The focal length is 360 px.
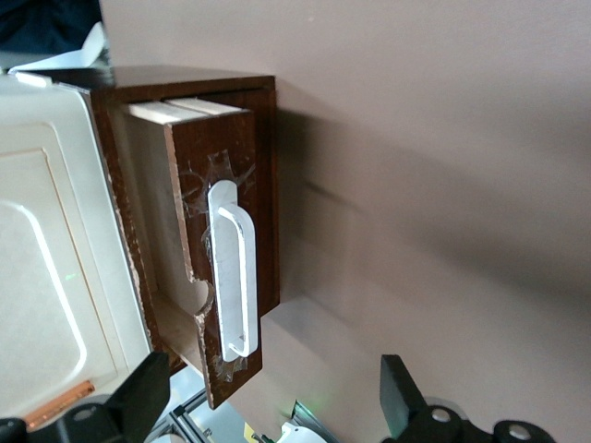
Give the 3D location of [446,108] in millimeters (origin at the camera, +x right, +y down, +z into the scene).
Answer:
(127, -101, 305)

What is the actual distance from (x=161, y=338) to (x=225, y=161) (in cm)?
25.7

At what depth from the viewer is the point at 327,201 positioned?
0.439 meters

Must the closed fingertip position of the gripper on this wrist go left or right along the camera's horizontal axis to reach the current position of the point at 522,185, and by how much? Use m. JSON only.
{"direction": "right", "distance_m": 0.192}

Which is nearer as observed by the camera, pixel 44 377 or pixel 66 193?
pixel 66 193

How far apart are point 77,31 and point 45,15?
8.9 centimetres

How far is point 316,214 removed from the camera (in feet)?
1.508

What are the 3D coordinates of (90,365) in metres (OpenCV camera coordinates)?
(-0.223, 0.148, 0.380)

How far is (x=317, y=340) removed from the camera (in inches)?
21.94

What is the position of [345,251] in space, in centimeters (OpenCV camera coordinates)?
(5.9, 3.1, 44.6)

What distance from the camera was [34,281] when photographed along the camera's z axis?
316 millimetres

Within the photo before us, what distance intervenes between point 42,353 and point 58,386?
0.153 ft

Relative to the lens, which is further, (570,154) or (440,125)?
(440,125)

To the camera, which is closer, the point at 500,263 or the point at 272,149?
the point at 500,263

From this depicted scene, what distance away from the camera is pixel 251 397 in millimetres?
816

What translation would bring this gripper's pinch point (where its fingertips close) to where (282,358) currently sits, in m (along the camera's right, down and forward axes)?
(-0.018, 0.189, 0.491)

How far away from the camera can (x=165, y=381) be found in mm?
142

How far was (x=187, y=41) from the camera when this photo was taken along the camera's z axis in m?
0.519

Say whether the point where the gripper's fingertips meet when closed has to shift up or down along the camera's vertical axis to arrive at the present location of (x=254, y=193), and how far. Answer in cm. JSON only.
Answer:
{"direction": "up", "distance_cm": 8.4}

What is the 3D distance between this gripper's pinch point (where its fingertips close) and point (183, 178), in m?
0.163

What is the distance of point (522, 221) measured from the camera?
295mm

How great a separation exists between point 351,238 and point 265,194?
13.0cm

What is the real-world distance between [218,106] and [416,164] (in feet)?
0.630

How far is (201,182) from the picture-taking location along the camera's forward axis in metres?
0.291

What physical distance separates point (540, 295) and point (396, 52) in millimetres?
247

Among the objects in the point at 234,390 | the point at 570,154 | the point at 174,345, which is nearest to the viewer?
the point at 570,154

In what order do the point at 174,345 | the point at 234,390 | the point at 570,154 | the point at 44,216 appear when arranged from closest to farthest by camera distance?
the point at 570,154
the point at 44,216
the point at 234,390
the point at 174,345
